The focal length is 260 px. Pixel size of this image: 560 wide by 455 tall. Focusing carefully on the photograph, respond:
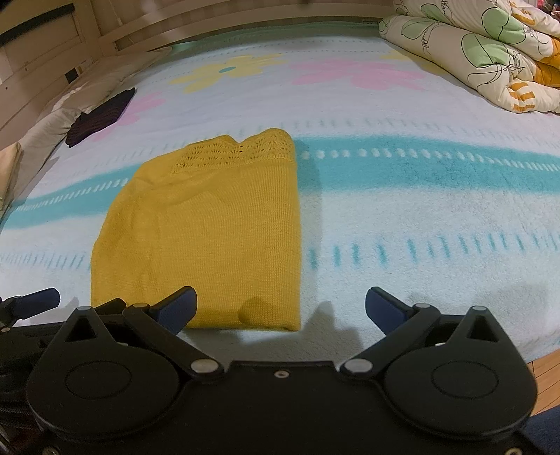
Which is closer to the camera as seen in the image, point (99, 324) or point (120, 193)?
point (99, 324)

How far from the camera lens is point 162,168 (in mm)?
290

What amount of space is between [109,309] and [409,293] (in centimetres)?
19.3

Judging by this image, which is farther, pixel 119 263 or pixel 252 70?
pixel 252 70

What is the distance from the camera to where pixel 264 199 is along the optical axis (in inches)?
8.60

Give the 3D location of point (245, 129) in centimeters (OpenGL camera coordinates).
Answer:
(-5.8, 15.3, -37.3)

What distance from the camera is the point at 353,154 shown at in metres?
0.294

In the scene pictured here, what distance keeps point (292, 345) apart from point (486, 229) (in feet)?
0.690

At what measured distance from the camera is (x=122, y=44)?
3.048ft

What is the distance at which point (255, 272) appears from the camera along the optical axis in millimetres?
183

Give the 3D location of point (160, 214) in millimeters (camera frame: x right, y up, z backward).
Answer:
(-118, 15, -229)

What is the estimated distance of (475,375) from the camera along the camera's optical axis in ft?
0.141

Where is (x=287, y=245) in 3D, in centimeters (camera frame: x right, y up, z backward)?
(0.3, -1.1, -19.5)

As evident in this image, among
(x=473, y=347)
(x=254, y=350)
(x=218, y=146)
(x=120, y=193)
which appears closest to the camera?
(x=473, y=347)

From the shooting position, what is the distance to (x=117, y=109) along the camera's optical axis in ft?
1.856

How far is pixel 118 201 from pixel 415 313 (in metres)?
0.282

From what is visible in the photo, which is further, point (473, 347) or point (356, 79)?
point (356, 79)

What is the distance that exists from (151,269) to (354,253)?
0.552 ft

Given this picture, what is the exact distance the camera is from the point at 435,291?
6.89 inches

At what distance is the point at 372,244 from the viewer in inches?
8.33

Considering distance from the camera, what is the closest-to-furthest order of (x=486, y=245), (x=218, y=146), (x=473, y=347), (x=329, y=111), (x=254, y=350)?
1. (x=473, y=347)
2. (x=254, y=350)
3. (x=486, y=245)
4. (x=218, y=146)
5. (x=329, y=111)

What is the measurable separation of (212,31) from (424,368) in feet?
4.557

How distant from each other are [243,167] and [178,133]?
0.237 m
